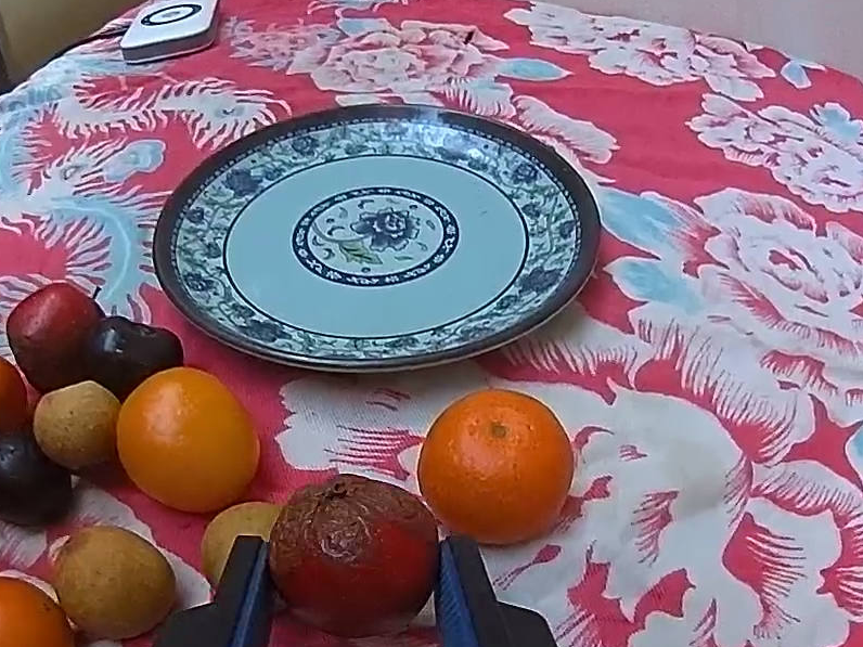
**An arrow in the image starts at the dark fruit at (353, 543) and ends at the tan fruit at (113, 582). Ignoring vertical movement, which way does it point, right or left?
A) left B) right**
A

**Reading the image from its left edge, does the dark fruit at (353, 543) come later than the orange at (184, 435)?
A) yes B) no**
A

**If the camera were level and pointing due north, would the orange at (184, 435) be toward the west or east?
A) west B) east**
A

